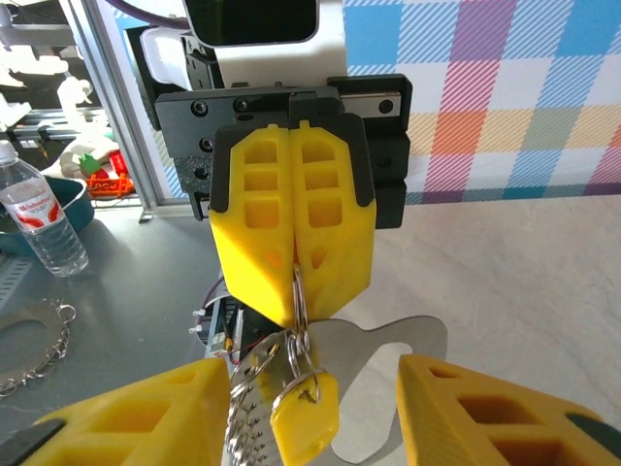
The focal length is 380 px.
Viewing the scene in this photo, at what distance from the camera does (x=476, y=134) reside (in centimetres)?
71.4

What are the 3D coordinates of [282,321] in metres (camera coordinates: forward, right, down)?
(0.107, -0.006, 0.024)

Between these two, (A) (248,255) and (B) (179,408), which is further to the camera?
(A) (248,255)

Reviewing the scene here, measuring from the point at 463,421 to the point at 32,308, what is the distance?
690mm

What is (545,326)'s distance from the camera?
52.6 centimetres

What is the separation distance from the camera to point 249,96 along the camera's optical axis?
0.147 metres

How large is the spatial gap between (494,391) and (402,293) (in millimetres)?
526

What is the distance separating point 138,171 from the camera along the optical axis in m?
0.722

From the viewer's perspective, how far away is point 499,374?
1.568ft

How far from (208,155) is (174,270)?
1.719ft

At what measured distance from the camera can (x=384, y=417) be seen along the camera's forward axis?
445 millimetres

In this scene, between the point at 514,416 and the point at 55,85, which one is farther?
the point at 55,85

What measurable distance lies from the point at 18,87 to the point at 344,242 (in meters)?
1.321

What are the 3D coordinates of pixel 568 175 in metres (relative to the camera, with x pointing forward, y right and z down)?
(0.785, 0.545, -0.123)

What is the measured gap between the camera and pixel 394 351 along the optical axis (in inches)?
20.03

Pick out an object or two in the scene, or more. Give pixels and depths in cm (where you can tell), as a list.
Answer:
- small yellow-headed key (309, 417): 11.4 cm
- flat silver plate (388, 354): 50.6 cm
- toothed metal strip (247, 432)
- keyring (299, 296)

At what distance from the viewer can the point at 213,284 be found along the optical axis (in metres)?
0.611

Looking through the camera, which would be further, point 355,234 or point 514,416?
point 355,234
